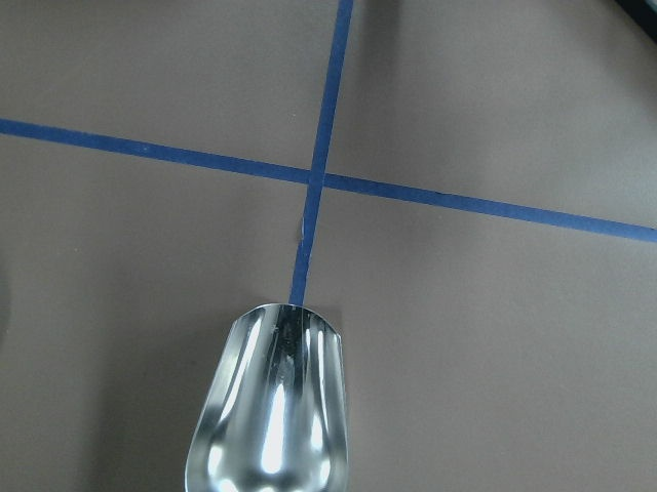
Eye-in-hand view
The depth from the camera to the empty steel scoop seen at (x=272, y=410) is 30 cm.
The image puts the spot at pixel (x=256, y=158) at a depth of 33 cm.
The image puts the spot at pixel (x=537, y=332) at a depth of 34 cm.
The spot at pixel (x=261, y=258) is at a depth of 33 cm.
